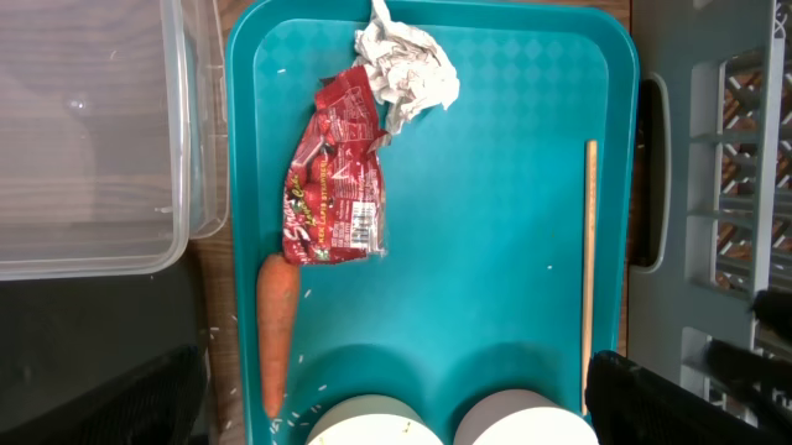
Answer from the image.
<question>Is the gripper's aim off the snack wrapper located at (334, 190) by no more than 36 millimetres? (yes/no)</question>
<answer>No.</answer>
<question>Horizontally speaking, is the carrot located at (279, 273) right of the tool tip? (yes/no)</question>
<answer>No.</answer>
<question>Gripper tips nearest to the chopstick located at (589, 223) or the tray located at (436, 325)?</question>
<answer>The tray.</answer>
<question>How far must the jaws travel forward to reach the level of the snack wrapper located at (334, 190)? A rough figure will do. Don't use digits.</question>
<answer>One hundred ninety-one millimetres.</answer>
